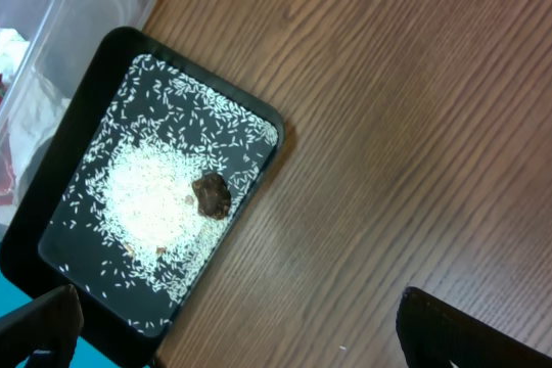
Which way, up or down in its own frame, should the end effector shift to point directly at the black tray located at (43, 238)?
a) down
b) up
a
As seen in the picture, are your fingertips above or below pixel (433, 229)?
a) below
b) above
a
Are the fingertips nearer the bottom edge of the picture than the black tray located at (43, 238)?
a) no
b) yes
b
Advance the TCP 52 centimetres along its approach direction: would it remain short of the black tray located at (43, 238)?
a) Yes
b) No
b
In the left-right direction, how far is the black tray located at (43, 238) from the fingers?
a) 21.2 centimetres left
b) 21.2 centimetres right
a
